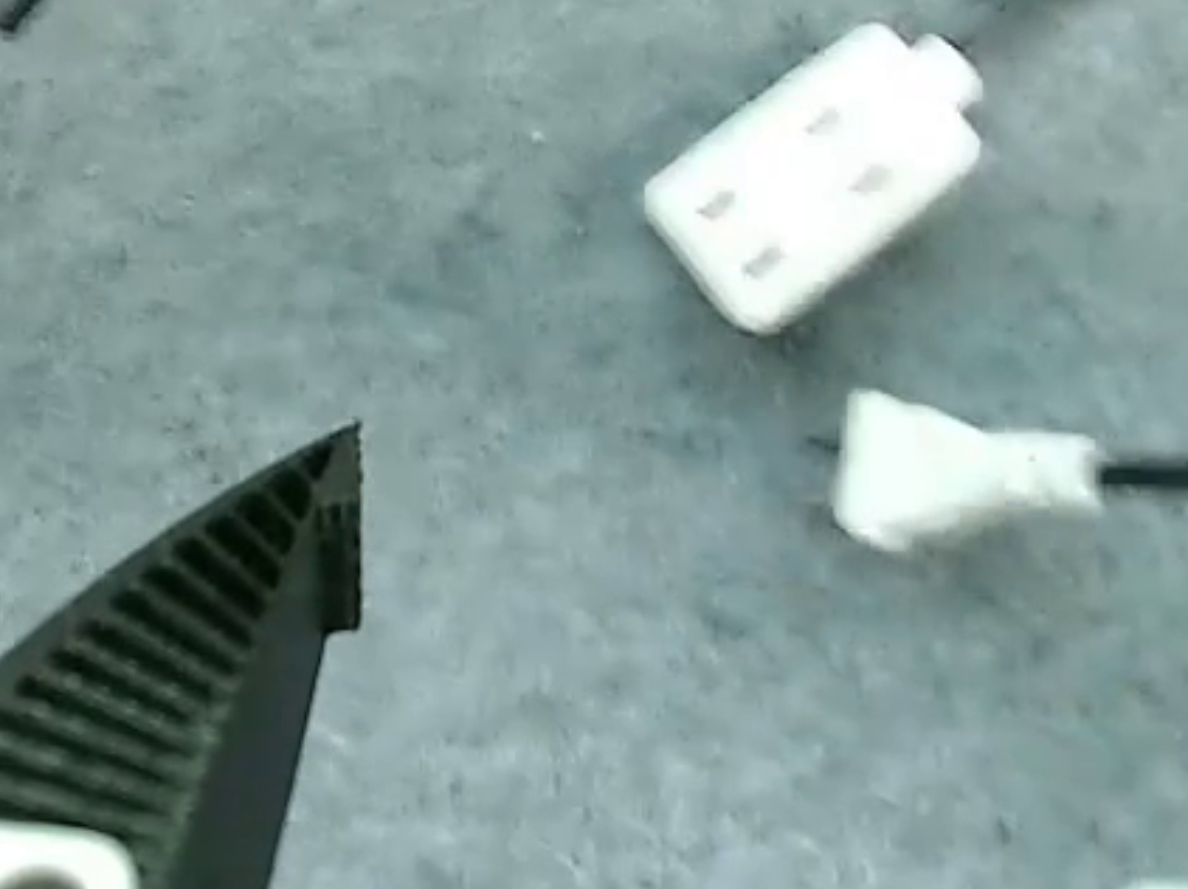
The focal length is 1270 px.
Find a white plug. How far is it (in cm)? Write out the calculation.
Pixel: (798, 189)
Endpoints: (692, 273), (965, 59)
Size in pixels = √((965 - 692)² + (273 - 59)²) = 347 px
Actual size ≈ 5.7 cm
Distance from the camera = focal length × actual size / size in pixels = 1270 × 5.7 / 347 = 20.9 cm
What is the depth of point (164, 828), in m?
0.083
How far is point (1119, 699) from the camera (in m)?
0.220
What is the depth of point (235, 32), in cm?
24.0
